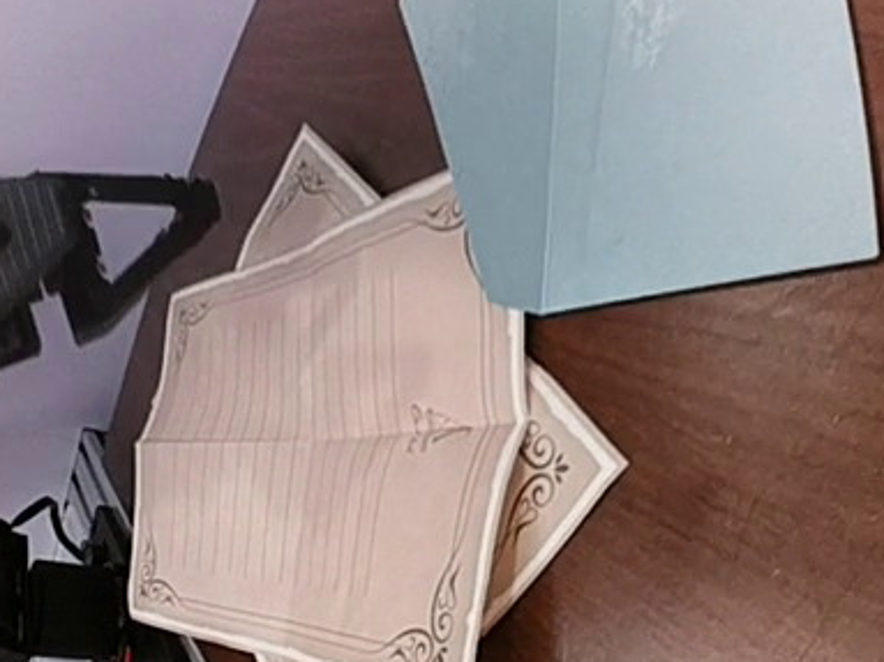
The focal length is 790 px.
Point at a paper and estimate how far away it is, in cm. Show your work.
Pixel: (328, 448)
Edges: (285, 659), (378, 207)
Span in pixels = sqrt((378 - 285)**2 + (659 - 207)**2) = 461 px
Real span ~ 19.1 cm
Depth = focal length * real span / span in pixels = 790 * 19.1 / 461 = 32.7 cm
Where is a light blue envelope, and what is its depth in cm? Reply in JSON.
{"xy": [631, 33], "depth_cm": 23.8}
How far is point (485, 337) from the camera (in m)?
0.260
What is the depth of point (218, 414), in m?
0.386
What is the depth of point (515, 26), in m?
0.261
